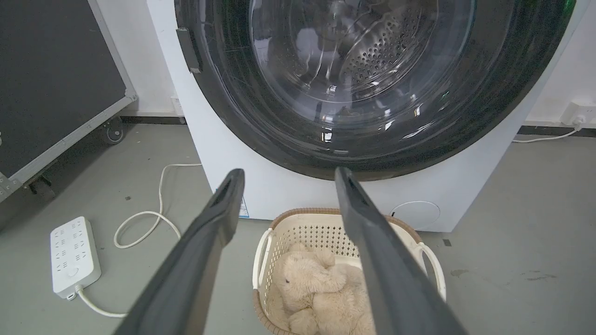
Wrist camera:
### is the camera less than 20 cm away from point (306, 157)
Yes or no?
No

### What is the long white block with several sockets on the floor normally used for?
It is used to plug several electrical devices into one power supply.

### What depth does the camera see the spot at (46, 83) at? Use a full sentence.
Looking through the camera, the spot at (46, 83) is about 69.4 cm away.

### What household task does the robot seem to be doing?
doing laundry

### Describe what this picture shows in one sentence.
A gripper with two dark fingers reaches over a light-colored basket holding fluffy beige items, in front of a white front-loading washing machine on a grey floor.

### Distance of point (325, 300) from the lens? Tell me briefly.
The z-distance from the camera to point (325, 300) is 39.7 cm.

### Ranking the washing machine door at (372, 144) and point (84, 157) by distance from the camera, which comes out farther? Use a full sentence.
Of the washing machine door at (372, 144) and point (84, 157), the one with the larger depth is point (84, 157).

